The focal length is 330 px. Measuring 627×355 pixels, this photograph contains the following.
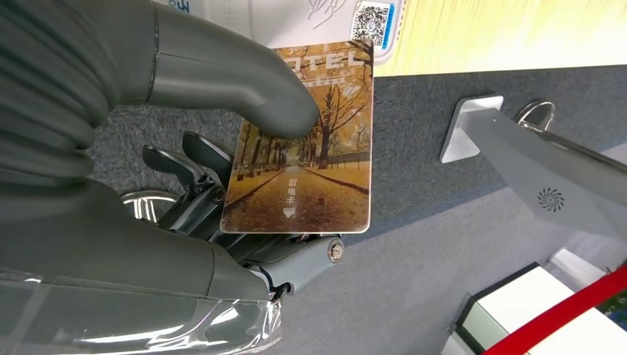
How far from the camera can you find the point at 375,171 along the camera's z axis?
5.034 feet

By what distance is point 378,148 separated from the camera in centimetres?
145.2

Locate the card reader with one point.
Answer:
[296, 15]

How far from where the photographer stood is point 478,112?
156.3 cm
